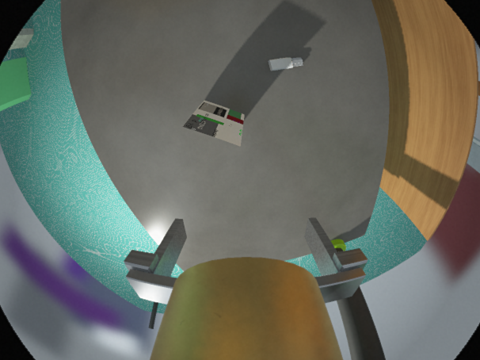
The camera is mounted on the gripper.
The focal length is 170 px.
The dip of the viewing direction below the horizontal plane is 59°.
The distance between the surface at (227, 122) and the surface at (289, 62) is 11.5 cm.
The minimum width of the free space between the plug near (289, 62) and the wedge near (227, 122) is 7.2 cm.
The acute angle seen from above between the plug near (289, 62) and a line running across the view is 16°.
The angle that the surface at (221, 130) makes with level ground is 77°.
